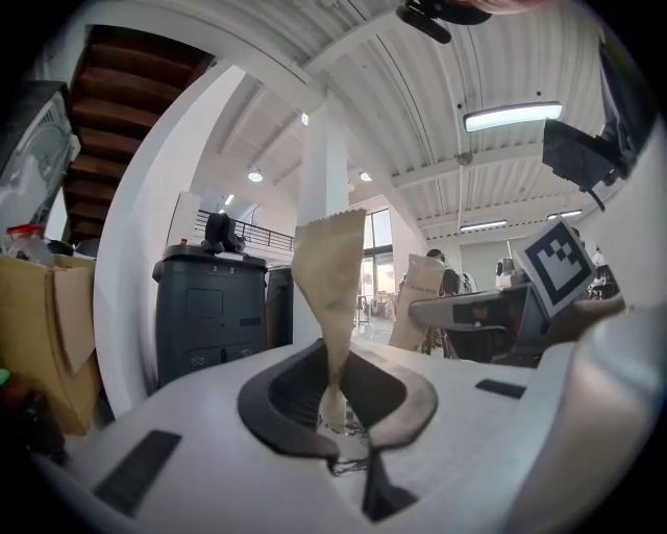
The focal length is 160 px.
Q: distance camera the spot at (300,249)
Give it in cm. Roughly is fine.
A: 9 centimetres.
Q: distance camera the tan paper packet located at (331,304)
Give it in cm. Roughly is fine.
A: 9 centimetres.
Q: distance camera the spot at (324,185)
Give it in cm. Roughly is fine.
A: 78 centimetres.
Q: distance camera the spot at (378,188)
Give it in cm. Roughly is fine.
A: 215 centimetres.
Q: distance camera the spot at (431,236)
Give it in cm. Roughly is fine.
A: 496 centimetres.
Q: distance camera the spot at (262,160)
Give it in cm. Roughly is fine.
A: 465 centimetres.
